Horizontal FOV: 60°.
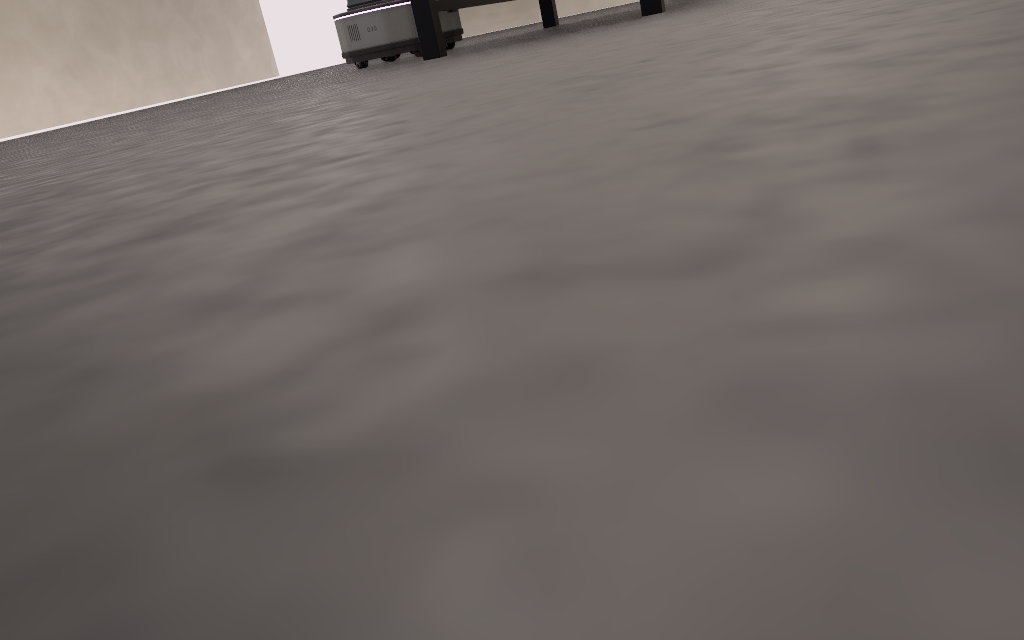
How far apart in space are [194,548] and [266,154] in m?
0.79

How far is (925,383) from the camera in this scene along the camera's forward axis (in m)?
0.17

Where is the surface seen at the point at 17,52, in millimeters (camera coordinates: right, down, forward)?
(-3954, -2139, 7049)

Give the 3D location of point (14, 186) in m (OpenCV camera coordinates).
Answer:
(-0.684, -0.183, 1.212)

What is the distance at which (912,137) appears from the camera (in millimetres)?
367

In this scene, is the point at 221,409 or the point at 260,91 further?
the point at 260,91

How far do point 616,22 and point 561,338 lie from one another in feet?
9.60

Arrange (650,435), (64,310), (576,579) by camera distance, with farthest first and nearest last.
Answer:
(64,310)
(650,435)
(576,579)

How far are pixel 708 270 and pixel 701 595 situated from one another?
0.15 metres

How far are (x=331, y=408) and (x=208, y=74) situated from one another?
986.2 cm

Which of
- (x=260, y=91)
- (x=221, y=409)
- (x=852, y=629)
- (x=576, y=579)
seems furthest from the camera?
(x=260, y=91)

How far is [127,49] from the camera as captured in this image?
816.2cm

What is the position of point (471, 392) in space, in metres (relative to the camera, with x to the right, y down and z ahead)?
(-0.009, 0.017, 0.204)

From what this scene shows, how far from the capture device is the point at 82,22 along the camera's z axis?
25.231 ft

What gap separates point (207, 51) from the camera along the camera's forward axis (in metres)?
9.21

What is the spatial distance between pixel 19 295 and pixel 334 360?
27.1 centimetres

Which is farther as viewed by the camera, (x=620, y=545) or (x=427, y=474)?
(x=427, y=474)

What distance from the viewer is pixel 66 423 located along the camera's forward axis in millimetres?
240

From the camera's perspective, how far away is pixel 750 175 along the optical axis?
1.182ft

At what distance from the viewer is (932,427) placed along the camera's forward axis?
15.0 cm

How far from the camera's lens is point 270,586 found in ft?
0.47

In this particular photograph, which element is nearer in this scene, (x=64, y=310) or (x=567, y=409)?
(x=567, y=409)

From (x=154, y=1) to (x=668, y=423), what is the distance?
377.43 inches
